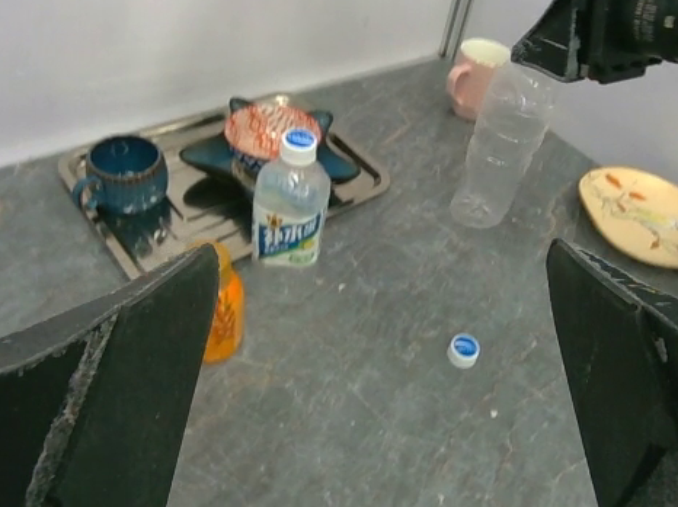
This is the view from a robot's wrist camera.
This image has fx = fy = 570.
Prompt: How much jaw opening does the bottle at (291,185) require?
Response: 6.5 centimeters

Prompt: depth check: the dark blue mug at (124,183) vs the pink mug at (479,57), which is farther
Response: the pink mug

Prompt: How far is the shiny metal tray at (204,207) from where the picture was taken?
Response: 67.5 centimeters

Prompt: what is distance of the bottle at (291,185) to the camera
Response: 49.0 centimeters

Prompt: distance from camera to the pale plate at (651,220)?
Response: 80.5 centimeters

